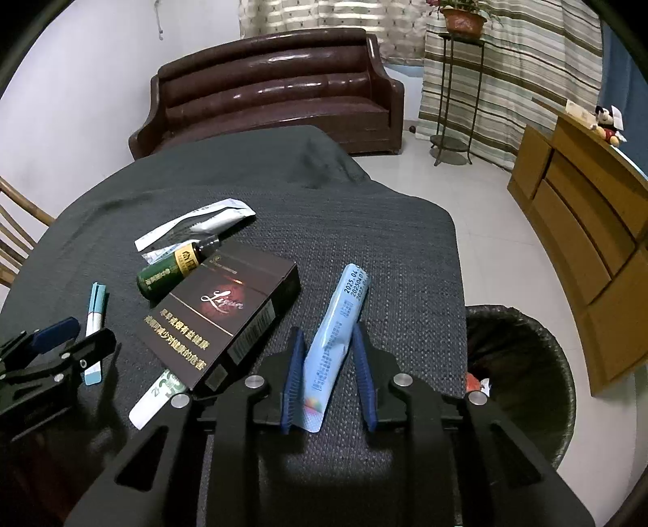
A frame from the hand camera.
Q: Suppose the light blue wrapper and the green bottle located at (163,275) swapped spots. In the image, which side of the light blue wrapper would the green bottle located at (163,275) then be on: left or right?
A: right
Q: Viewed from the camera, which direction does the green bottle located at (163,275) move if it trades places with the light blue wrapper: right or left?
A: right
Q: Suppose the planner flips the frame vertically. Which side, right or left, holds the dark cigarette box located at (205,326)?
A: left
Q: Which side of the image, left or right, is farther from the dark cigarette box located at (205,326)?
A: right
